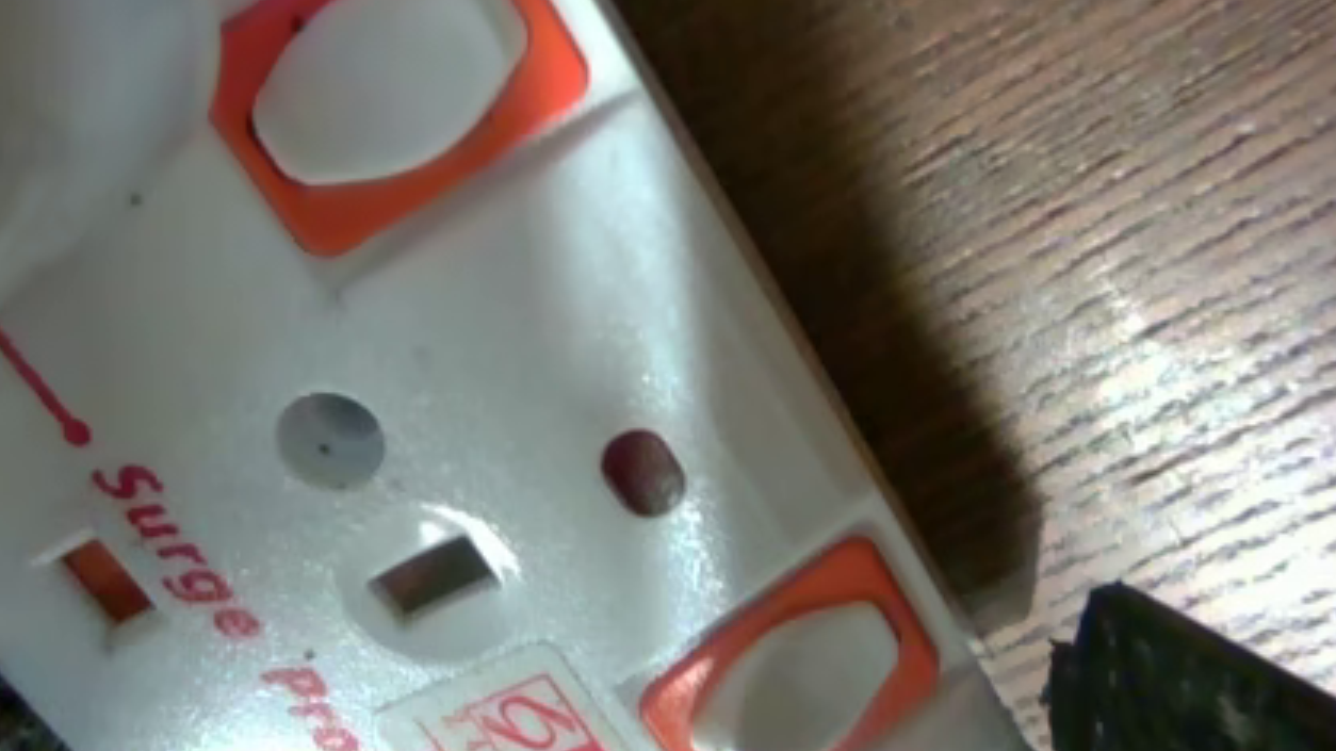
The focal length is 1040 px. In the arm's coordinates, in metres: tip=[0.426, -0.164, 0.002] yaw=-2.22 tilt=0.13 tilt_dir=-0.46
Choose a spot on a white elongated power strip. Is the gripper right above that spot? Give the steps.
White elongated power strip: pixel (375, 493)
Spot straight below the gripper: (580, 626)
Offset right in the image: about -0.014 m
Offset up in the image: about 0.025 m
Image right, in the arm's axes = (cos(yaw), sin(yaw)) = (cos(-2.22), sin(-2.22)) = (-0.605, -0.797)
Image up, in the arm's axes = (-sin(yaw), cos(yaw)) = (0.797, -0.605)
Move = offset right * image right + offset up * image up = -0.014 * (-0.605, -0.797) + 0.025 * (0.797, -0.605) = (0.028, -0.004) m
New position = tip + move = (0.426, -0.164) + (0.028, -0.004) = (0.454, -0.168) m
Length of the move = sqrt(0.028^2 + (-0.004)^2) = 0.028 m
Lined up (within 0.02 m)? 0.028 >= 0.02, so no
